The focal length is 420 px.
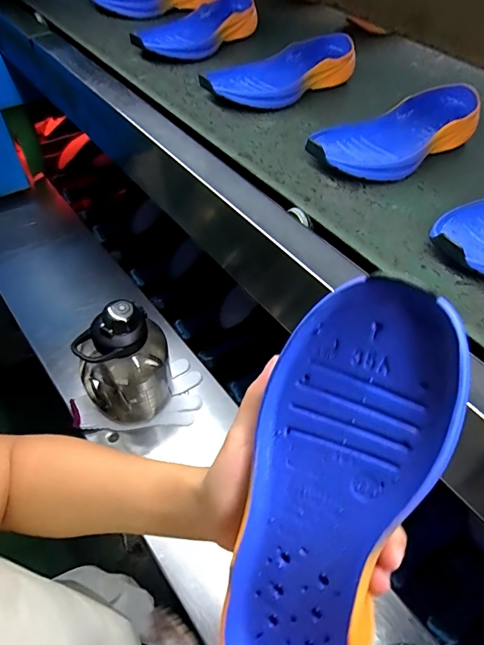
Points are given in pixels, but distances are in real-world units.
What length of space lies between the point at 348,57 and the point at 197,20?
27.6cm

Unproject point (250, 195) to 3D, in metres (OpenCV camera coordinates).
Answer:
(0.009, -0.133, 0.434)

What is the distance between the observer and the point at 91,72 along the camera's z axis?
580mm

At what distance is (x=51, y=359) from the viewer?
2.517 ft

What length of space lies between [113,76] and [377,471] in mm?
607

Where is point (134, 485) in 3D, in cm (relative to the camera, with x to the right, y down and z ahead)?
(-7.2, 10.9, 27.9)

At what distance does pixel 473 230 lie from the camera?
1.298 feet

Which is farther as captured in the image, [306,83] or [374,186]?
[306,83]

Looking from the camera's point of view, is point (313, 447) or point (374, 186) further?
point (374, 186)

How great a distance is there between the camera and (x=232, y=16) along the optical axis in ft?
2.206

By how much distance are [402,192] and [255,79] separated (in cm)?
28.5

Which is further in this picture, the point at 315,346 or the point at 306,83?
the point at 306,83

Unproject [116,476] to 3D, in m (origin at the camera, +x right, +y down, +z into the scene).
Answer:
(-0.086, 0.105, 0.285)

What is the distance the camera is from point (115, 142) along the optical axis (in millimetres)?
1043

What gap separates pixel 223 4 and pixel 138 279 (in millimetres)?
565

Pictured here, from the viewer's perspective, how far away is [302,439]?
0.228m

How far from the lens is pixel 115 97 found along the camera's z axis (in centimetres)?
54.5

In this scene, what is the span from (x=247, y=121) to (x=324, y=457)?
0.454 metres

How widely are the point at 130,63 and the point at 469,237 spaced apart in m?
0.553

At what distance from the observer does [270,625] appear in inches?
9.39

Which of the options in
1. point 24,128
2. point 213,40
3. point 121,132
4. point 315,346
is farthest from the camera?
point 24,128

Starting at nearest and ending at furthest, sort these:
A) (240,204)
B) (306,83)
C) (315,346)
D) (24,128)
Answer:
(315,346) → (240,204) → (306,83) → (24,128)

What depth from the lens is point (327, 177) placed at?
46.4 centimetres
